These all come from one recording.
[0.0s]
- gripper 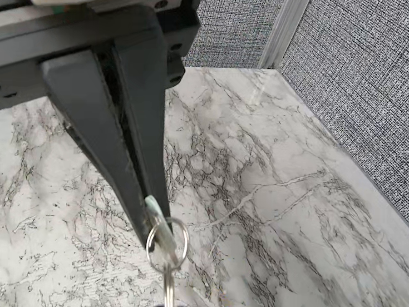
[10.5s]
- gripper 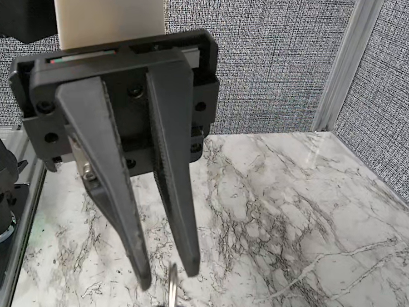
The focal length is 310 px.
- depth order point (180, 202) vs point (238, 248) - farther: point (238, 248)
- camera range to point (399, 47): 70.3cm
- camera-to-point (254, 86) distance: 80.7cm
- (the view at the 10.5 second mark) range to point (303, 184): 66.0cm
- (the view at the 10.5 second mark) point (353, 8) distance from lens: 76.0cm
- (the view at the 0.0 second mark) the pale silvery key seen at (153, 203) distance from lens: 12.2cm
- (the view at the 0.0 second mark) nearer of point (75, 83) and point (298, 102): point (75, 83)
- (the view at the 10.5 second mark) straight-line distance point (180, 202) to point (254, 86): 72.3cm
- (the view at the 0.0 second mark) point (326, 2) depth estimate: 73.7cm
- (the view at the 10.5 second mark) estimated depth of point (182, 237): 12.0cm
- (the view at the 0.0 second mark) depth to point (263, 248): 44.8cm
